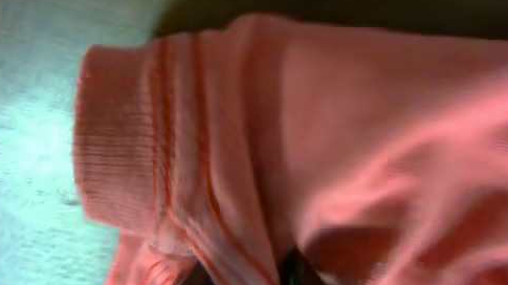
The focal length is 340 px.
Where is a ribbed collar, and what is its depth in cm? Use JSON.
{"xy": [118, 138], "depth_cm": 8.3}
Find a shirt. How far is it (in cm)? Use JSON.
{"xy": [390, 138], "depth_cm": 8.5}
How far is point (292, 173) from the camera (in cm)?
8.7
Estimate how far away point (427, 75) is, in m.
0.081
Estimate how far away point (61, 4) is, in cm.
8.7
